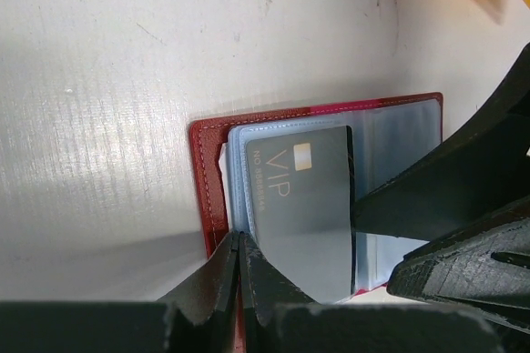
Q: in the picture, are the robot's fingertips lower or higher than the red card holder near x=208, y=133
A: lower
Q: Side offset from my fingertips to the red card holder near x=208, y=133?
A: left: 11 millimetres
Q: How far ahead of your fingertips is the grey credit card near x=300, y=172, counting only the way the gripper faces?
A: 31 millimetres
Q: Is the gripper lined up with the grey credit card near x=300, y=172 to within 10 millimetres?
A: nope
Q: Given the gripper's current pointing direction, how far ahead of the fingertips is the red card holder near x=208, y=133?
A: 27 millimetres
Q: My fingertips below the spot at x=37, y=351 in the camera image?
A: nope
